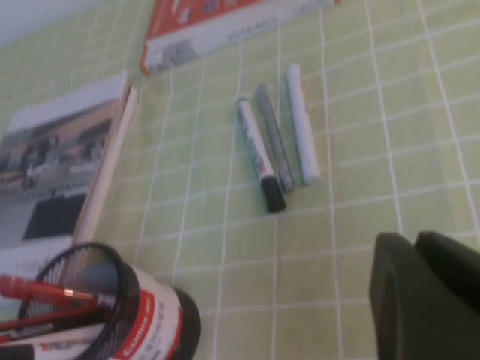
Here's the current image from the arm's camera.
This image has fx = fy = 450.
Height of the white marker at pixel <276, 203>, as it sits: 15 millimetres
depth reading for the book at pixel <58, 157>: 534 millimetres
